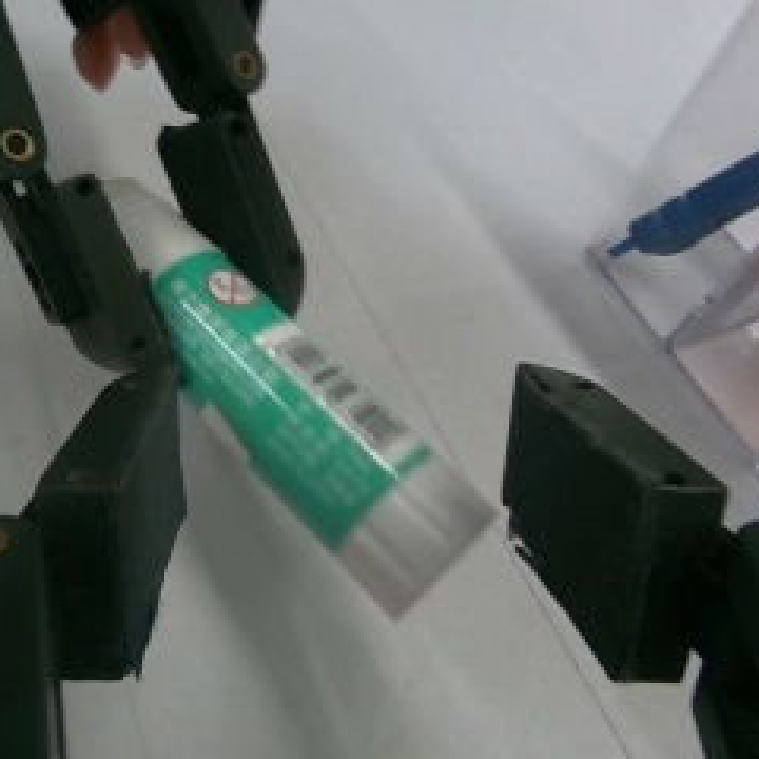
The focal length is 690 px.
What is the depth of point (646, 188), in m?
0.198
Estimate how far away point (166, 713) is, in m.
0.138
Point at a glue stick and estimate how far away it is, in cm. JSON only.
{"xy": [381, 498], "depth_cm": 10.7}
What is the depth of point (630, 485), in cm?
7.1
